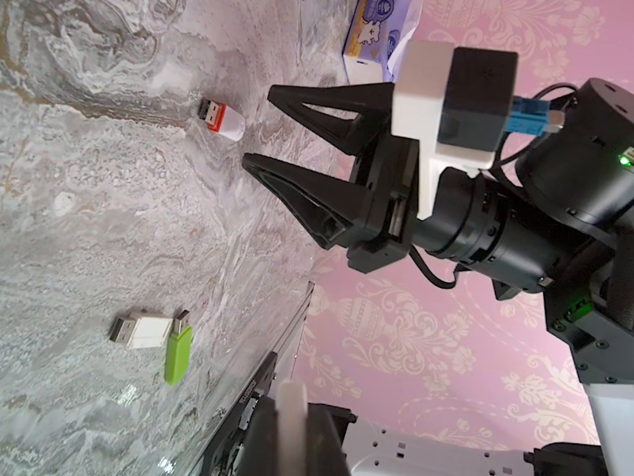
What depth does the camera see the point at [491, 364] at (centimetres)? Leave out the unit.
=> 81.3
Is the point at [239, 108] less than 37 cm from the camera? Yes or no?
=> yes
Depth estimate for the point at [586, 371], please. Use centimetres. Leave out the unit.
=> 29.0
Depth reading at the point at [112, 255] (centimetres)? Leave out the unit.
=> 20.7
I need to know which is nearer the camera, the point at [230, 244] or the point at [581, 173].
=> point at [581, 173]
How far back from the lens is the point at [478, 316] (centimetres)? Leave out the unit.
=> 79.6
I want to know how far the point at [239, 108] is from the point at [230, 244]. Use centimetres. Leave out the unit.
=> 11.4
